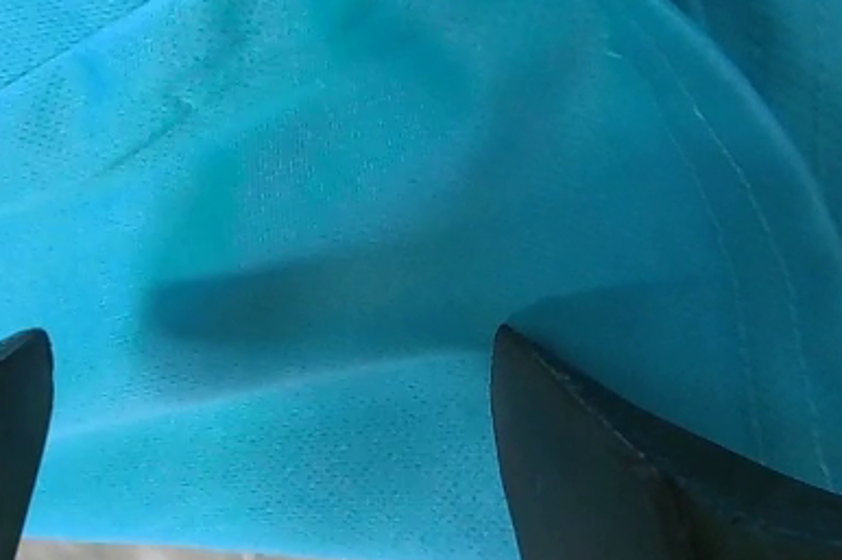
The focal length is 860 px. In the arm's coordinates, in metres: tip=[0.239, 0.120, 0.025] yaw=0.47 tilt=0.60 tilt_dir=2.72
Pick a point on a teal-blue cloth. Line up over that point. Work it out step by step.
Teal-blue cloth: pixel (265, 62)
Spot straight below the gripper: (292, 329)
Error right in the picture ≈ -0.005 m
Error up in the picture ≈ 0.048 m
Picture right, in the arm's axes = (cos(yaw), sin(yaw)) = (cos(0.47), sin(0.47)) = (0.892, 0.453)
Picture up, in the arm's axes = (-sin(yaw), cos(yaw)) = (-0.453, 0.892)
Move = error right * picture right + error up * picture up = -0.005 * (0.892, 0.453) + 0.048 * (-0.453, 0.892) = (-0.026, 0.041) m
Target = tip + move = (0.239, 0.120) + (-0.026, 0.041) = (0.213, 0.161) m
Distance to move = sqrt((-0.026)^2 + 0.041^2) = 0.049 m
Lined up already (within 0.02 m)? 0.049 >= 0.02, so no
